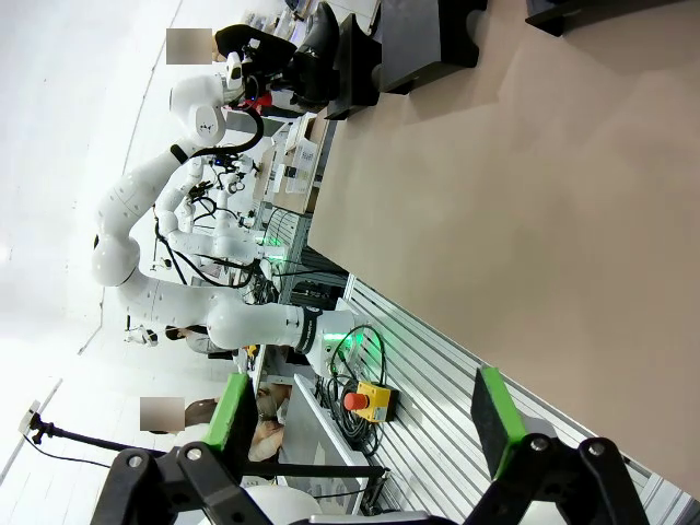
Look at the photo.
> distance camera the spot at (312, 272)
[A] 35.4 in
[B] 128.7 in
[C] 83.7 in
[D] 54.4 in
C
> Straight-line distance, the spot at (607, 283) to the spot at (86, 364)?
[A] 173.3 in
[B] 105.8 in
A
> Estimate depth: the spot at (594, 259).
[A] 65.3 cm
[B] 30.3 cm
B
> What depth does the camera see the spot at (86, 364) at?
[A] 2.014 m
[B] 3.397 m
B
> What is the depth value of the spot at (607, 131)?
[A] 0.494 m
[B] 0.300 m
B
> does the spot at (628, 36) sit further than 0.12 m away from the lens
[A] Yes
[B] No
A
